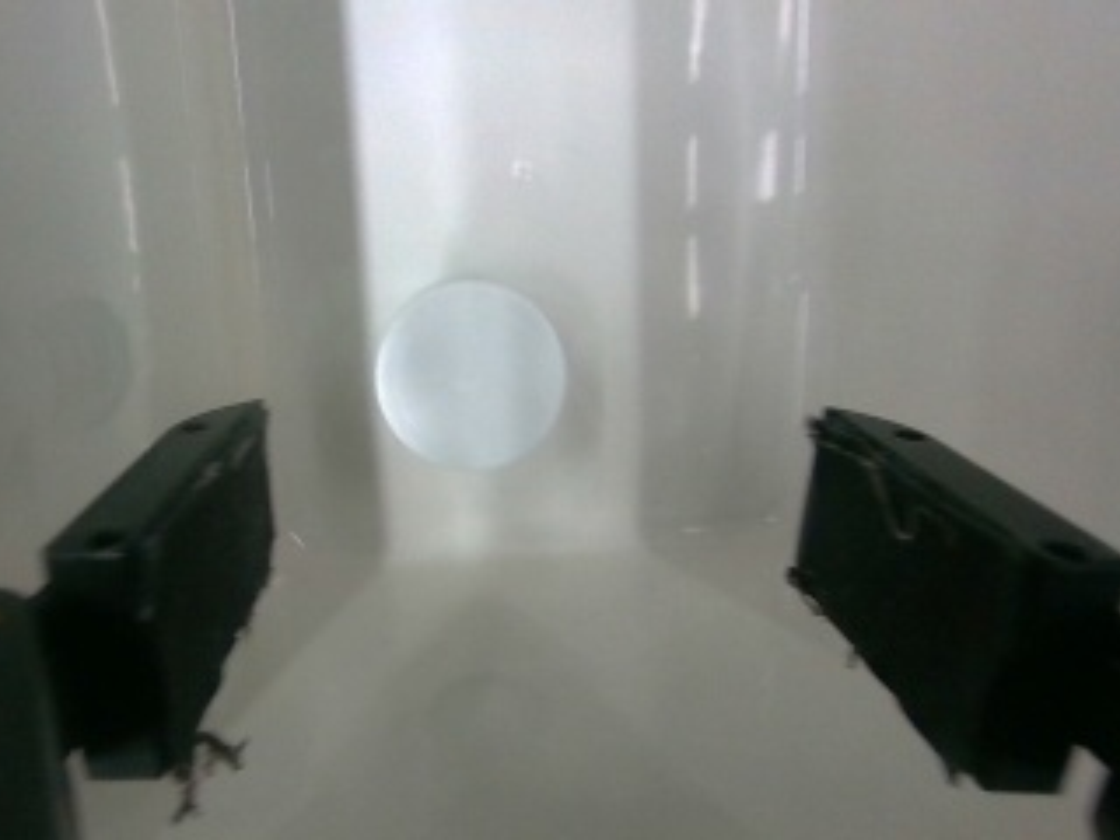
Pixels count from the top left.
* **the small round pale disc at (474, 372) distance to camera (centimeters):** 22
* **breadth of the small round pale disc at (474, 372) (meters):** 0.05
